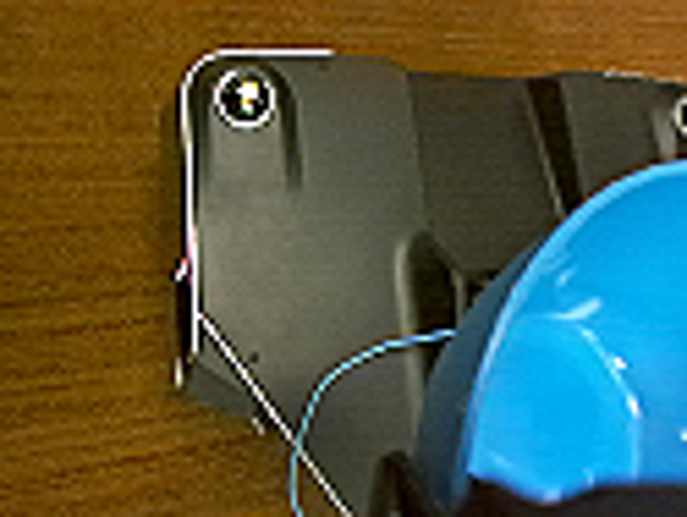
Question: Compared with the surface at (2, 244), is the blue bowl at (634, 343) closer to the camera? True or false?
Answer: True

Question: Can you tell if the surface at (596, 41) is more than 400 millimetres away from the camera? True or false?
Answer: True

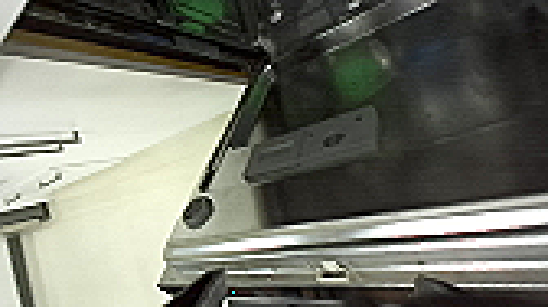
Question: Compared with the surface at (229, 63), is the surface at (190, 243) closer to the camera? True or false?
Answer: True

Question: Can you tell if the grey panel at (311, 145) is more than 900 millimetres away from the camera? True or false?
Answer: False

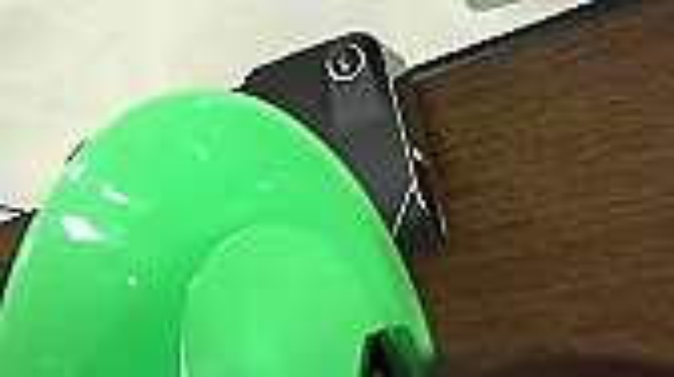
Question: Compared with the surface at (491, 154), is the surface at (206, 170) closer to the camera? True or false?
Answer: True

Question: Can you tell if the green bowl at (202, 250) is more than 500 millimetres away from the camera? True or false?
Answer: False

